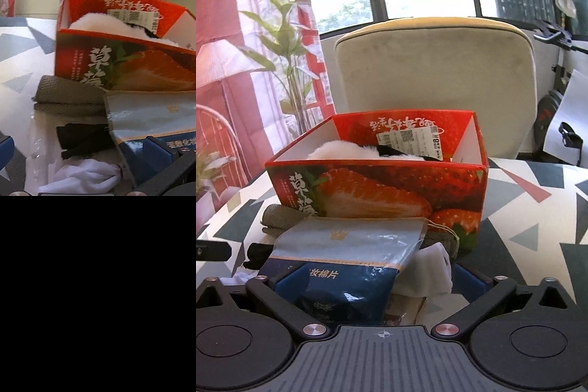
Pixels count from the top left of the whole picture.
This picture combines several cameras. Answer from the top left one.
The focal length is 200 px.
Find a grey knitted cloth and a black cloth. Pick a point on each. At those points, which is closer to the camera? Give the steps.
Grey knitted cloth: at (65, 97), depth ≈ 28.4 cm
Black cloth: at (81, 138), depth ≈ 22.7 cm
Compare the depths: 22.7 < 28.4
Closer: black cloth
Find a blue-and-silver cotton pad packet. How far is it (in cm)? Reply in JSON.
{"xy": [167, 119], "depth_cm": 22.6}
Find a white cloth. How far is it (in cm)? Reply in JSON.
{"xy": [87, 177], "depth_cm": 19.4}
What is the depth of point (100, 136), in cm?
23.1
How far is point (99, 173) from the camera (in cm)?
20.3
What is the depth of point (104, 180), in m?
0.200
